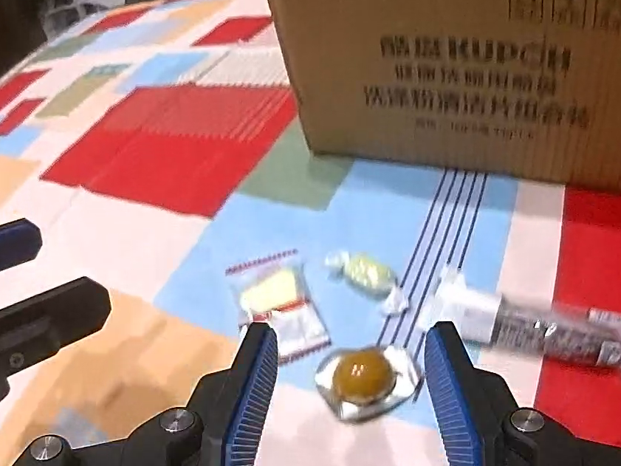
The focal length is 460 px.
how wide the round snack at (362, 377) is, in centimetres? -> around 2.8 centimetres
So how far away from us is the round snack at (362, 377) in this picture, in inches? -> around 7.4 inches
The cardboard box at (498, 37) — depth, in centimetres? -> around 21.1 centimetres
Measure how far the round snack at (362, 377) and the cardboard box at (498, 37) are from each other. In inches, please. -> around 6.9 inches
